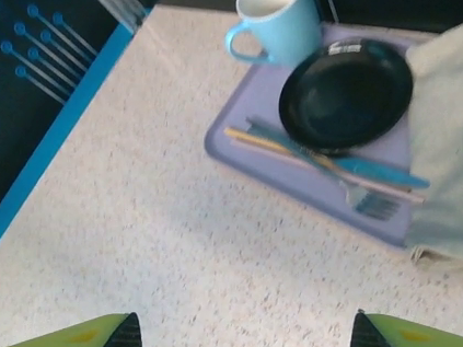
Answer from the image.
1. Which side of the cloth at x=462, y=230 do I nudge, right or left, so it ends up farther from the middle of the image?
Left.
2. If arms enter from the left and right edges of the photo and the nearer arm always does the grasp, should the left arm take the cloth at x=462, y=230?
No.
